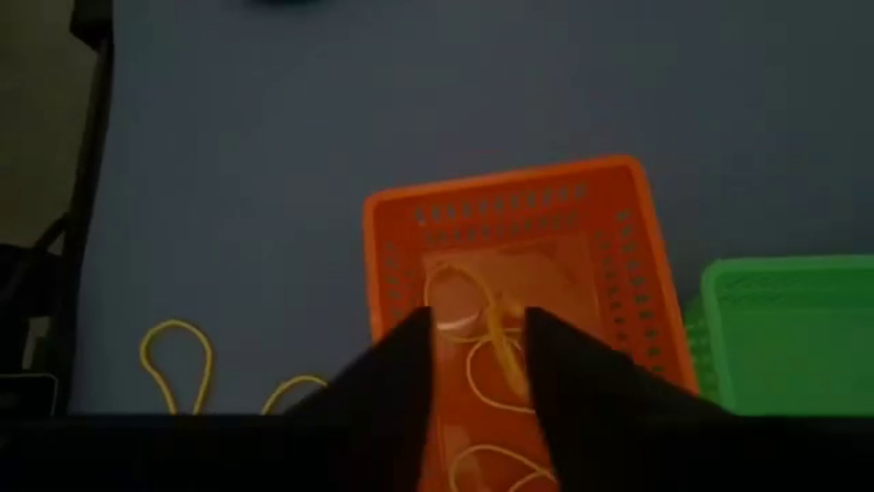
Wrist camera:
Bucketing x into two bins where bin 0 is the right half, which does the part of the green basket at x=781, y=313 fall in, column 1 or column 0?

Column 0.

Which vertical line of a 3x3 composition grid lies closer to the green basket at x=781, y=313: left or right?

Right.

